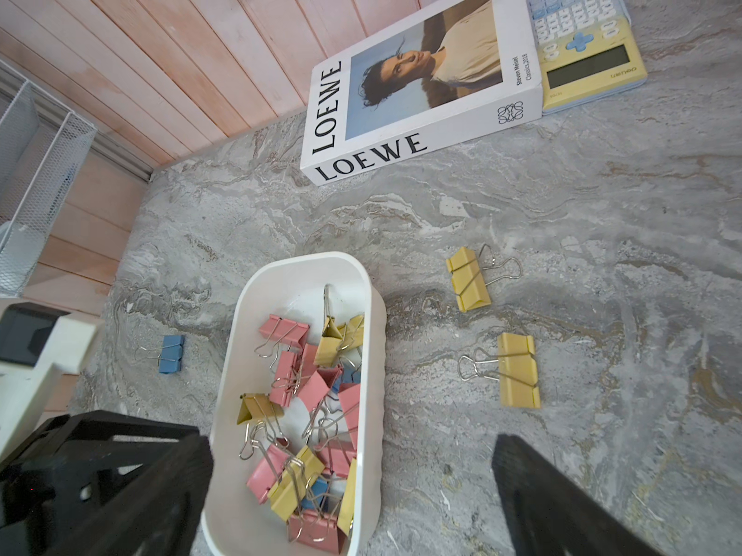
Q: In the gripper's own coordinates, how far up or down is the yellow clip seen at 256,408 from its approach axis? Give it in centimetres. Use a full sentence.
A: The TCP, moving up or down in the gripper frame to center on the yellow clip seen at 256,408, needs to go 17 cm down.
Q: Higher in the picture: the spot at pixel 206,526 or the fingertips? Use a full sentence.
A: The fingertips are higher in the picture.
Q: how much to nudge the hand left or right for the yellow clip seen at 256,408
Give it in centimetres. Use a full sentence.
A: The side offset from the fingertips to the yellow clip seen at 256,408 works out to 10 cm to the left.
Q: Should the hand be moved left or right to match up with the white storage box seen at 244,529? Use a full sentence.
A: For alignment with the white storage box seen at 244,529, the direction of travel is left.
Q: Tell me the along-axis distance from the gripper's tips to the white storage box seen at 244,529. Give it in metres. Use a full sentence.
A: The along-axis distance from the fingertips to the white storage box seen at 244,529 works out to 0.09 m.
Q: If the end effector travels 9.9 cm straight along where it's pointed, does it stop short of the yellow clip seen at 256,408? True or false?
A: true
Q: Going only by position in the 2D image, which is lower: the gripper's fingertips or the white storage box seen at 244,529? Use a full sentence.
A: The white storage box seen at 244,529 is lower in the 2D image.
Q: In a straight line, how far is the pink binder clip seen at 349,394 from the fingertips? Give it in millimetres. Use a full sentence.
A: The gap between the jaw tips and the pink binder clip seen at 349,394 is about 181 mm.
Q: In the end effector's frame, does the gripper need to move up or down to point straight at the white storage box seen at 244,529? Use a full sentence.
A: For pointing at the white storage box seen at 244,529, the required vertical shift in the tool frame is down.
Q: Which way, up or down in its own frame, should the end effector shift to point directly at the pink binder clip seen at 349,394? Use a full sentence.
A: In gripper coordinates, pointing straight at the pink binder clip seen at 349,394 requires the gripper to move down.
